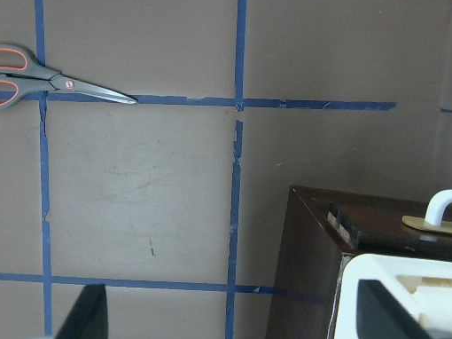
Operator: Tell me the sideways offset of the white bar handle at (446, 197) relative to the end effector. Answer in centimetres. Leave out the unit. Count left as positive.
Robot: -19.2
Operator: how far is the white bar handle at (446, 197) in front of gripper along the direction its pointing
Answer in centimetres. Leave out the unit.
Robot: 17.6
